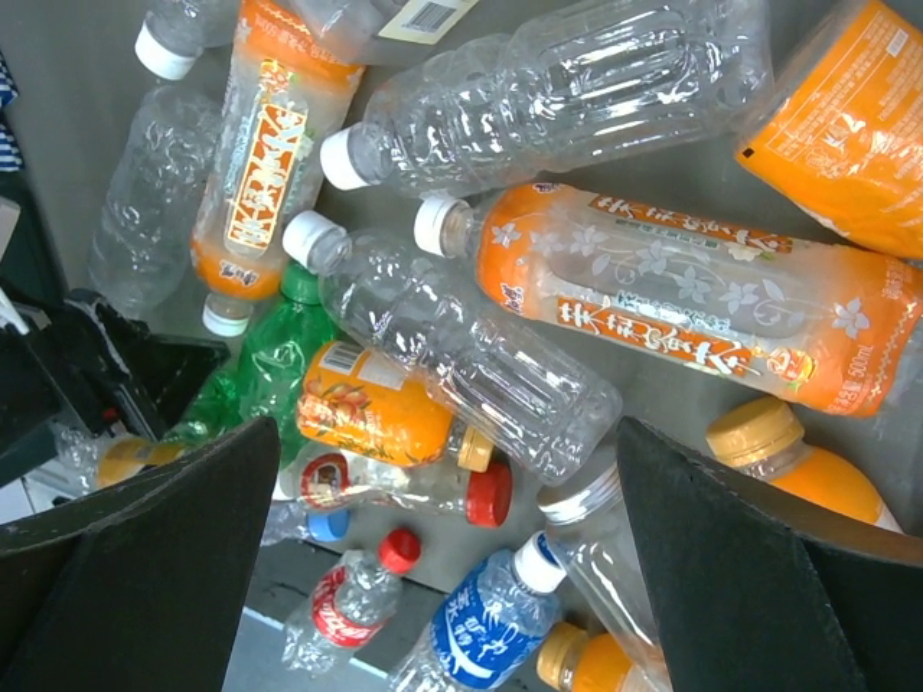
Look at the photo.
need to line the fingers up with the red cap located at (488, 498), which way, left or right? My answer: right.
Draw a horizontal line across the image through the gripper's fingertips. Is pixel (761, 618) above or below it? Pixel (761, 618) appears below the gripper's fingertips in the image.
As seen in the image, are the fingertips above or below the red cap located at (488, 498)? In the image, the fingertips are above the red cap located at (488, 498).
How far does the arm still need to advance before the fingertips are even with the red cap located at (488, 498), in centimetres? About 7.2 centimetres along the axis.
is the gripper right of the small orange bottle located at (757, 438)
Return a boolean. false
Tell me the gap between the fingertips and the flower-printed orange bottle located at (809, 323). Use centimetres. The fingertips are 14.9 centimetres from the flower-printed orange bottle located at (809, 323).
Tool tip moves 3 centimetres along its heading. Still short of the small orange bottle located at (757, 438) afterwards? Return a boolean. true
